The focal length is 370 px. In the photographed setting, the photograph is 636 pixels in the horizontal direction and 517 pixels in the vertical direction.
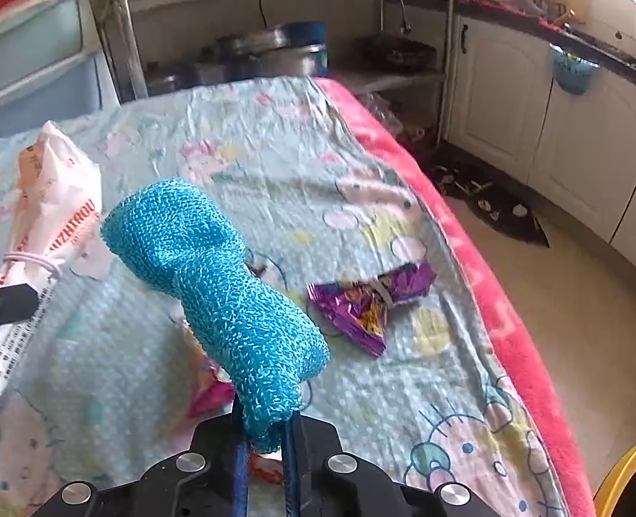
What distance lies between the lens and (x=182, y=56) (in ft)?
3.338

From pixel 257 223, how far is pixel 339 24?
55.26 inches

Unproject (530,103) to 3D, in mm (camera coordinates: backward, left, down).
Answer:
(-1111, -801, -588)

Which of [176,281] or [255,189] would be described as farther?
[255,189]

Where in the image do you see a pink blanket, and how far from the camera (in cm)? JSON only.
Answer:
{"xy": [494, 290], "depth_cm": 26.3}

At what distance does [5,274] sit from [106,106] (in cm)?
77.0

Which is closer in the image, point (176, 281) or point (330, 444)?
point (330, 444)

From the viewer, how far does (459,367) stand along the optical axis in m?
0.210

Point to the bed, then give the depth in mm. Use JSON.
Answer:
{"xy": [327, 159], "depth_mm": 388}

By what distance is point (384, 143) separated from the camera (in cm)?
42.5

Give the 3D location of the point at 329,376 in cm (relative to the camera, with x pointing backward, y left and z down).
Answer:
(-20.7, -0.7, 6.9)

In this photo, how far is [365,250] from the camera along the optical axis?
28.4 cm

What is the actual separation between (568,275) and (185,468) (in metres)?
1.373

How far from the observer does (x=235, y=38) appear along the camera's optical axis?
928 mm

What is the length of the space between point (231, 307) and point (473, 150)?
5.197ft

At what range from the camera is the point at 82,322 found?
22.7 centimetres

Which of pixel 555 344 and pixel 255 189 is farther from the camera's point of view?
pixel 555 344

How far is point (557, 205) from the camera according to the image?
47.93 inches

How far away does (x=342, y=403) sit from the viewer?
19.5 centimetres
